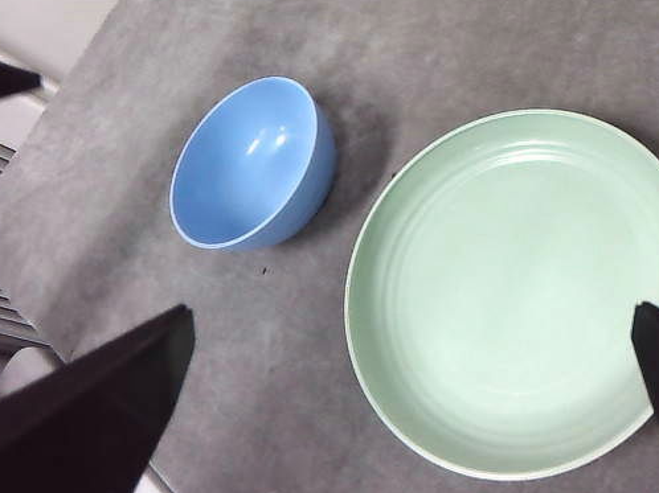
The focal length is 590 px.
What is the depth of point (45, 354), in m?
0.55
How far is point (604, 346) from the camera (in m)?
0.30
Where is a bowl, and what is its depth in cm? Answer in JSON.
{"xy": [250, 164], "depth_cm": 48.9}
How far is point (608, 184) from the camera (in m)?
0.33
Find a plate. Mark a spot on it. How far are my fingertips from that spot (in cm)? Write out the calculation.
Where the fingertips would meet: pixel (417, 322), depth ≈ 12.3 cm
Plate: pixel (524, 290), depth ≈ 33.1 cm
Forward = object depth − fingertip depth = 33.1 − 12.3 = 20.8 cm
Right of the fingertips ≈ 6.1 cm
Down from the fingertips ≈ 3.2 cm
Distance = √(forward² + right² + down²) = √(20.8² + 6.1² + 3.2²) = 21.9 cm
